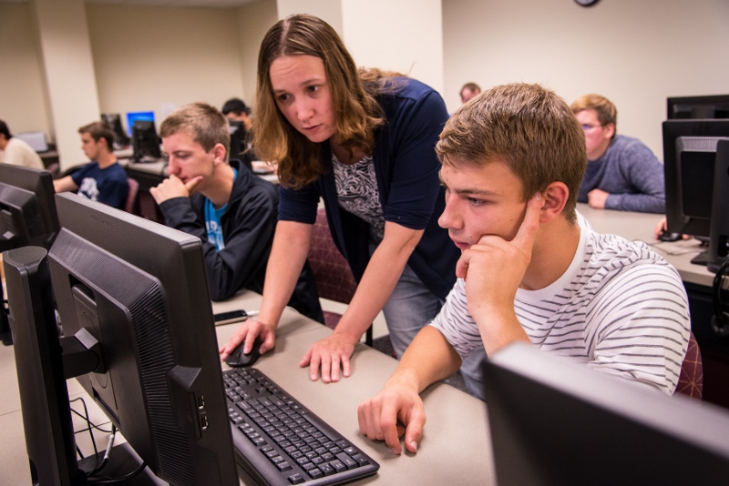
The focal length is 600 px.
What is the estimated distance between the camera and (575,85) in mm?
5266

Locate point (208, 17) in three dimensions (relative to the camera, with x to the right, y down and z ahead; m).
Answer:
(-2.34, -3.38, 8.91)

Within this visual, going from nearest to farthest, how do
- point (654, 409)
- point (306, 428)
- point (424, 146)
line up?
point (654, 409)
point (306, 428)
point (424, 146)

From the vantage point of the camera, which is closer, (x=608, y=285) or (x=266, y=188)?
(x=608, y=285)

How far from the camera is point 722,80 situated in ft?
13.9

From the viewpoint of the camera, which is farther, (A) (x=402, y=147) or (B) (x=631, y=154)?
(B) (x=631, y=154)

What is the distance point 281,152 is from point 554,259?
0.76 metres

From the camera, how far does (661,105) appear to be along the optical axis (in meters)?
4.64

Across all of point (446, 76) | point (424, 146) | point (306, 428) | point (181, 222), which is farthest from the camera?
point (446, 76)

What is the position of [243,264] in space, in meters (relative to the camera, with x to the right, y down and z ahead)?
(-0.36, 0.06, 1.77)

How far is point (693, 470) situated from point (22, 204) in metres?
1.40

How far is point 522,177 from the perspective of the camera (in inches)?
37.4

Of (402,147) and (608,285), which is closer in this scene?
(608,285)

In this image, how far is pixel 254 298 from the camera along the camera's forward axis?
1.77 meters

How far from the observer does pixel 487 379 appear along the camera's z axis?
13.6 inches

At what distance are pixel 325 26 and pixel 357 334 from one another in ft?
2.35

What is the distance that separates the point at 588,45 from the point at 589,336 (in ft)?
15.6

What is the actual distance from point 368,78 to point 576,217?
698 mm

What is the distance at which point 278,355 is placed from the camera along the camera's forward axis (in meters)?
1.34

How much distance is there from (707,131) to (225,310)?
1.55 m

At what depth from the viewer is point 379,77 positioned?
1.53m

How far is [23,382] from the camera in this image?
0.76 meters

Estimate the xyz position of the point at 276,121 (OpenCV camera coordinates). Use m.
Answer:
(-0.22, -0.30, 1.49)
